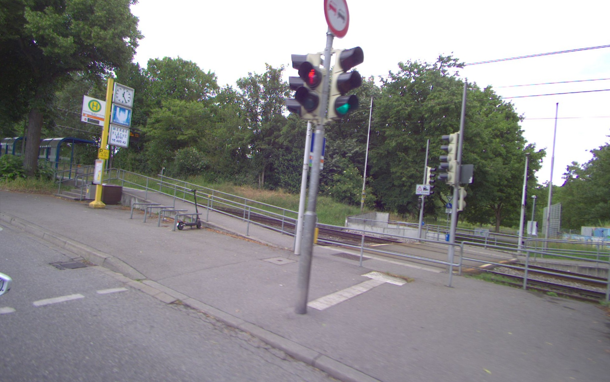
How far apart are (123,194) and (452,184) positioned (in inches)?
527

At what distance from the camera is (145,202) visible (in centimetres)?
1306

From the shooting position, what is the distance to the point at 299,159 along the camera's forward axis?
24.1 metres

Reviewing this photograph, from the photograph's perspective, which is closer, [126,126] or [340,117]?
[340,117]

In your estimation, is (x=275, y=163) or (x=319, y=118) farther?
(x=275, y=163)

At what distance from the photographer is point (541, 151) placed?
27.2 m

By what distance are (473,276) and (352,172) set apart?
601 inches

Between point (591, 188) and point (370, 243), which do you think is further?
point (591, 188)

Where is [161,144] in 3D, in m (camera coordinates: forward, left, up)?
(38.08, 17.63, 6.48)

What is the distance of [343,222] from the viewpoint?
62.5 ft

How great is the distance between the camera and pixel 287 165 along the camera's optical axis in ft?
80.1

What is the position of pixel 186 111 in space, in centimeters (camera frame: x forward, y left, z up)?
(3340, 1283, 897)

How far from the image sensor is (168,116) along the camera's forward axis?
3257cm

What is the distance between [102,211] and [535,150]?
1269 inches

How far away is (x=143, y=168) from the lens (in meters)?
37.0

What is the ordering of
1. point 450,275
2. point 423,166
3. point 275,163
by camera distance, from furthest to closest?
point 275,163, point 423,166, point 450,275

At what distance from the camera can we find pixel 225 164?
97.8 feet

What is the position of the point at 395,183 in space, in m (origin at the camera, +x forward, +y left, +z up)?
(22.45, -6.37, 1.09)

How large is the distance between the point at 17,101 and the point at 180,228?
46.1 ft

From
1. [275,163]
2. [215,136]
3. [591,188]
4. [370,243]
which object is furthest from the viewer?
[591,188]

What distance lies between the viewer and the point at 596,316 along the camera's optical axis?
5.83 meters

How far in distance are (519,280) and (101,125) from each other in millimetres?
15416

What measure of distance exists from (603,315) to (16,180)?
69.0 ft
